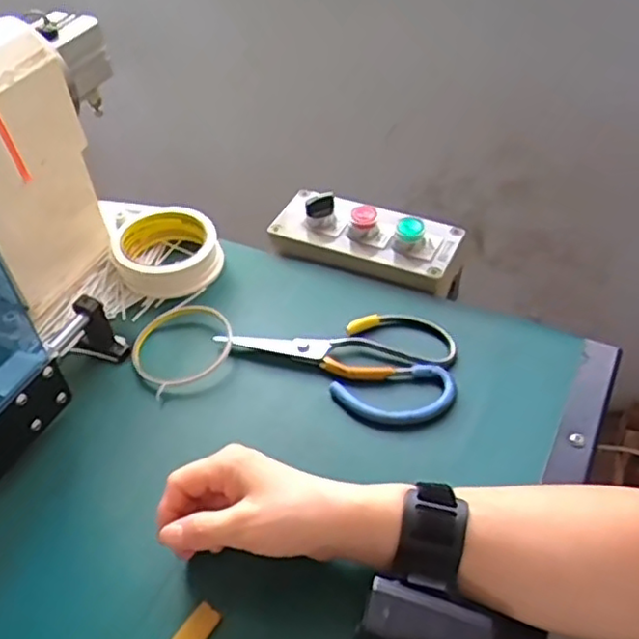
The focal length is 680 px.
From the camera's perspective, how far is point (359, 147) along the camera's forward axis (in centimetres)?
143.1

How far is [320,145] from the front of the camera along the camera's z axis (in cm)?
153.7

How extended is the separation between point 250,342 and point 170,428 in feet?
0.329

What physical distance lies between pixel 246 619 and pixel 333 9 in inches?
40.20

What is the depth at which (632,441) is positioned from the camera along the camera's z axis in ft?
4.696

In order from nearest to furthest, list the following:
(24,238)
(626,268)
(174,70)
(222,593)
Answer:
(222,593)
(24,238)
(626,268)
(174,70)

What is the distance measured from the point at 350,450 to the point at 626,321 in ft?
3.339

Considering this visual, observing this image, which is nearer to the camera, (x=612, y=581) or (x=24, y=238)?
(x=612, y=581)

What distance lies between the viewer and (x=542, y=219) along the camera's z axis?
45.10 inches

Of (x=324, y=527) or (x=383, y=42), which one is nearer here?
(x=324, y=527)

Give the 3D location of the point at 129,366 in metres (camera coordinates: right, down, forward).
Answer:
(-0.156, 0.038, 0.556)

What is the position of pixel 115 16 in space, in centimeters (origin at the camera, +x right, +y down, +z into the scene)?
(-49.0, -72.6, 162.3)

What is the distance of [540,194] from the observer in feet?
3.575

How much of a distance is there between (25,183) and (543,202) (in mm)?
815

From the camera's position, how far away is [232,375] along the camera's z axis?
0.548m

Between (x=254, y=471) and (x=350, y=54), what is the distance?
0.964 metres

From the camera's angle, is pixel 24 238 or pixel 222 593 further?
pixel 24 238

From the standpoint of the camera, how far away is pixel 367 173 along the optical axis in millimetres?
1484

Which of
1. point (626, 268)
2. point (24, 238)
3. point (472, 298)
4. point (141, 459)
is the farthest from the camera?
point (472, 298)

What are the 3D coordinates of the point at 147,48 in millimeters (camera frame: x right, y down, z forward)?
(-432, -679, 1695)

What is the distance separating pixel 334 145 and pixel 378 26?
49.6 cm

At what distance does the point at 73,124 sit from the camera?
1.885ft

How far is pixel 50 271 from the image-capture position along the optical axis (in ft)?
1.983
